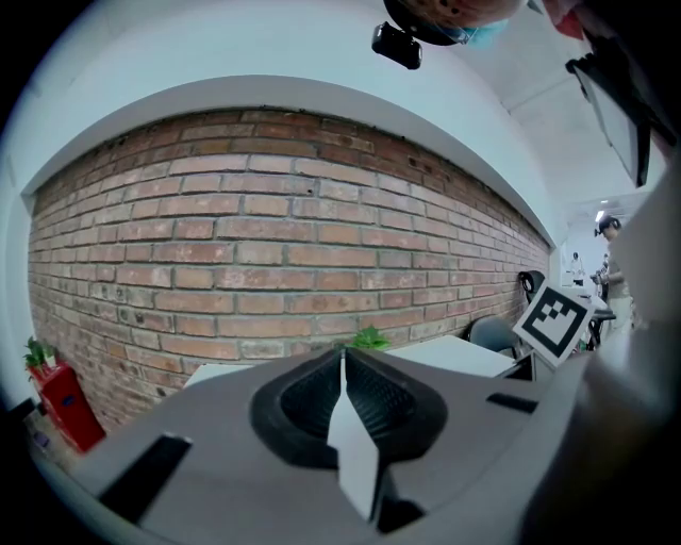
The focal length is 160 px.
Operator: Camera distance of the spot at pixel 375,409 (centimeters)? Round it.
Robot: 7
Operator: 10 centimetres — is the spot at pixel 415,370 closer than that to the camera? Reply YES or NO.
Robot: YES
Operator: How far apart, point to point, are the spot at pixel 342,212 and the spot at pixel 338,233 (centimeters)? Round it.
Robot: 6
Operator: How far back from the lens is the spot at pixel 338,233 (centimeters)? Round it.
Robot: 39
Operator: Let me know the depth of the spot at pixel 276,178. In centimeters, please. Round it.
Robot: 35
